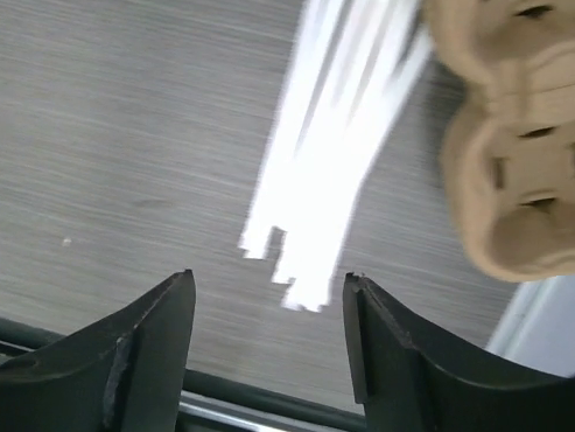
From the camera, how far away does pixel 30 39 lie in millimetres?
312

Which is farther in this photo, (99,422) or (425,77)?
(425,77)

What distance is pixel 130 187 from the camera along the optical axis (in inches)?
13.61

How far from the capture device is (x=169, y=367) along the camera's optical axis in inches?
4.47

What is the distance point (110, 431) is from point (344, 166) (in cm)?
26.1

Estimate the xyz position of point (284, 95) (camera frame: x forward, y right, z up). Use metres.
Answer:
(0.310, -0.002, 0.081)

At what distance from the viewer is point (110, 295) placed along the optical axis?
38.5cm

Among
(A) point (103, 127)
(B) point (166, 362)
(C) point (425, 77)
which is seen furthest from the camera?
(A) point (103, 127)

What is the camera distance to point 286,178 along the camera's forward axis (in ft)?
1.074

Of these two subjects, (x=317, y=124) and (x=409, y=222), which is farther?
(x=409, y=222)

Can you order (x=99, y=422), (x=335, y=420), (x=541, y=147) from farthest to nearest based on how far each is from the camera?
1. (x=335, y=420)
2. (x=541, y=147)
3. (x=99, y=422)

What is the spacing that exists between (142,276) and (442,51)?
0.911ft

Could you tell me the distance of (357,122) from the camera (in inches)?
11.99

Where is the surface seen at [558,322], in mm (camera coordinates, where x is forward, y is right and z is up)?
(340, 202, -80)

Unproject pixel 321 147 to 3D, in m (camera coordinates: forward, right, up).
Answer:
(0.315, 0.023, 0.047)

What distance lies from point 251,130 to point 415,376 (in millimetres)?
263

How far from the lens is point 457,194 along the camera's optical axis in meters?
0.247

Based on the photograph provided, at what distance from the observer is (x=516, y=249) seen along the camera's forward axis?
0.859 ft

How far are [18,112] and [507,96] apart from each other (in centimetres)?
32.5

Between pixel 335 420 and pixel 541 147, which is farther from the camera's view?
pixel 335 420

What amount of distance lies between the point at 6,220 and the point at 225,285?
18.8cm

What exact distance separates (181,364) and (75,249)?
28.5cm

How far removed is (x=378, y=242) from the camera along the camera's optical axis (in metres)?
0.342
